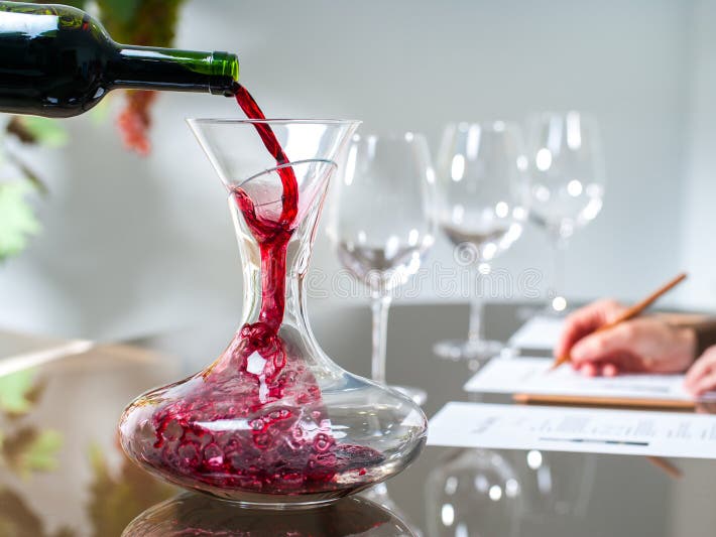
So how far away from us is the empty wine glass located at (383, 224) in this picture in inches?

55.7

So how far away from us is the decanter rim located at (271, 120) in this picture in inches?

40.8

So how far away from us is point (340, 457) in this picture in inches?

40.5

So how far away from us is the white paper sheet located at (606, 432) in this picture in inches?

50.3

So how far away from us is the glass decanter located at (273, 350) in this picture in inches?

42.5

So how far away from us is point (358, 420) in this picture in inches?

41.5

